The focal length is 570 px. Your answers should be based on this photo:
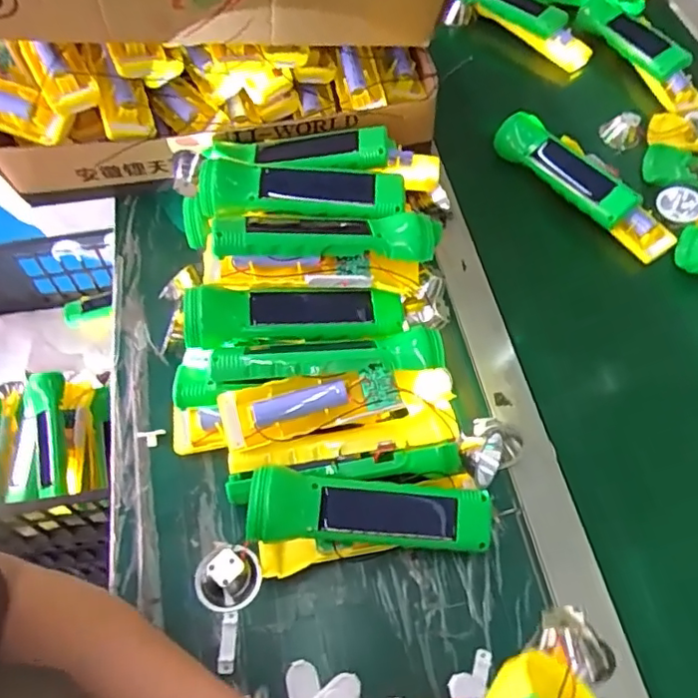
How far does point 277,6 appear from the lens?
45.8 cm

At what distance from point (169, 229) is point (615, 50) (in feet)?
1.95

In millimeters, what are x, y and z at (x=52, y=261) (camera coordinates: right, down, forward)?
(-426, -125, 838)

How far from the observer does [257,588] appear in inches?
15.58

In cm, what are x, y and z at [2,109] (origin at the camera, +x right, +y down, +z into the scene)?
(-29.1, -20.2, 49.4)

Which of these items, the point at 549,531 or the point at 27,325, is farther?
the point at 27,325

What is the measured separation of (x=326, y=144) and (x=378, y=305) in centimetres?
16.8

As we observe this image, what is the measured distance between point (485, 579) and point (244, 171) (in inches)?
14.34

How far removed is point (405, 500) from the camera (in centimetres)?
38.6

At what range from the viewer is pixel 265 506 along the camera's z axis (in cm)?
38.3

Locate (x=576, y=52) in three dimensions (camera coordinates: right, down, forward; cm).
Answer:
(27.9, -36.3, 69.4)

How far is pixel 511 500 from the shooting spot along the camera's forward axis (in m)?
0.43

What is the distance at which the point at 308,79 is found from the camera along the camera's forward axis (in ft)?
1.82

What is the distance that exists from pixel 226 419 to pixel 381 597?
166 mm

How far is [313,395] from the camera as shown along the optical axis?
0.40 metres

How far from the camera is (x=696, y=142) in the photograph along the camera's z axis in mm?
610

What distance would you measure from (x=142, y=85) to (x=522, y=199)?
0.41m

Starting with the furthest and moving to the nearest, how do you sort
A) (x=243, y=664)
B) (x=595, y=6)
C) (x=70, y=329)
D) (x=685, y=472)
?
(x=70, y=329), (x=595, y=6), (x=685, y=472), (x=243, y=664)

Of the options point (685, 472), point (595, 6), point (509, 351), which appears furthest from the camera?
point (595, 6)

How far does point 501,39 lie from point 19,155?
0.59 m

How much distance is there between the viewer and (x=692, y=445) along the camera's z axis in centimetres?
60.9

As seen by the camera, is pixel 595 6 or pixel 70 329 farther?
pixel 70 329

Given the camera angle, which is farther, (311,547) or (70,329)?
(70,329)
